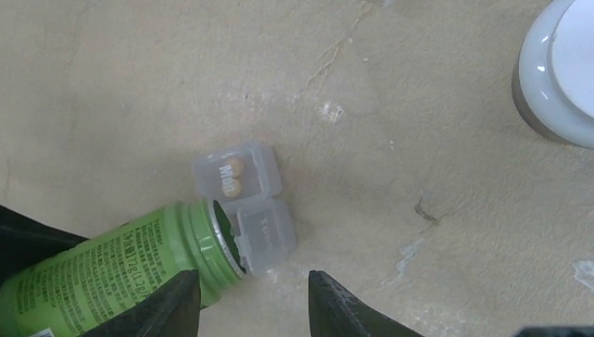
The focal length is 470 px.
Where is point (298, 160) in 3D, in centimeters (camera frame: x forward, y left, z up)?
(24.2, 0.0, 0.4)

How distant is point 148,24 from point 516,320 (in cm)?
24.3

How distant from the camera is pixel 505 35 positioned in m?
0.203

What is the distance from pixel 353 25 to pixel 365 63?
0.064 ft

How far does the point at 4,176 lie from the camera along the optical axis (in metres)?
0.327

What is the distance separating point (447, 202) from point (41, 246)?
18.7 cm

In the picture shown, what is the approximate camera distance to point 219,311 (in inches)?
10.45

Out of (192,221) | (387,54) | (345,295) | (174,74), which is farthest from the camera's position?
(174,74)

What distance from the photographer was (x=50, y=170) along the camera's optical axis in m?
0.309

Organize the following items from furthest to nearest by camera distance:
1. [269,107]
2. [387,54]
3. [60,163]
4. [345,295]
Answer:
[60,163] > [269,107] > [387,54] > [345,295]

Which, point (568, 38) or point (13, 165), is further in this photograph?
point (13, 165)

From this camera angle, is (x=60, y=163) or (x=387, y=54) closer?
(x=387, y=54)

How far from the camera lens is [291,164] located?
0.244 meters

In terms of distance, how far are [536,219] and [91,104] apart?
0.254 metres

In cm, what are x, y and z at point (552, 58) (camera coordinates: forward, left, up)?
(12.2, -6.4, 2.8)

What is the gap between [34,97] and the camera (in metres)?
0.310

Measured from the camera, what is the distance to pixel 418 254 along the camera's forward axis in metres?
0.223

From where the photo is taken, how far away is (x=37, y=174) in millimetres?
313

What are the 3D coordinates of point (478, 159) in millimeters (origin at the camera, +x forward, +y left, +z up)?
(211, -78, 4)

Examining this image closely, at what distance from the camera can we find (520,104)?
17.6 centimetres

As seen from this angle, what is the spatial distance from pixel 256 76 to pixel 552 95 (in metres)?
0.148

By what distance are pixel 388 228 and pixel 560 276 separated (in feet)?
0.235

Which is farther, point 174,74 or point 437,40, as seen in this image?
point 174,74
